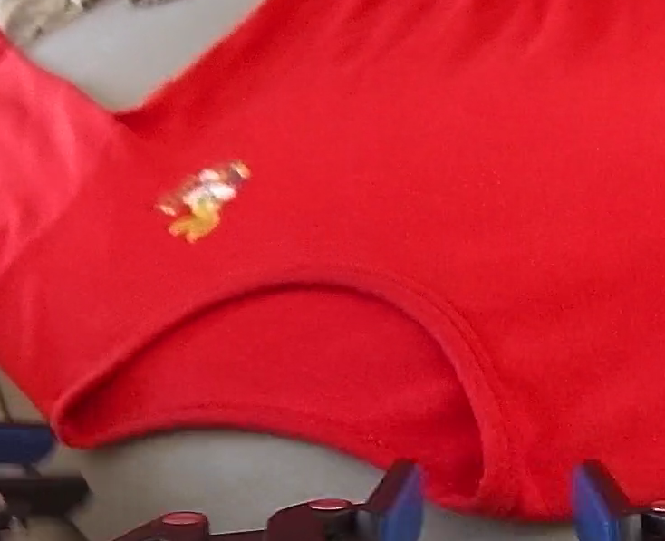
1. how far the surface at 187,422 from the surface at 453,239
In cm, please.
12.1cm
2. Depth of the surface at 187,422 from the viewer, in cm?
23.4cm
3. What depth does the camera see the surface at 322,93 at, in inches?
15.0in
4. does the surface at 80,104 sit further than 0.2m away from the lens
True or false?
true
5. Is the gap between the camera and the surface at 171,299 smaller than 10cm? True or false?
false
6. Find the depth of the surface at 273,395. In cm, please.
22.9cm
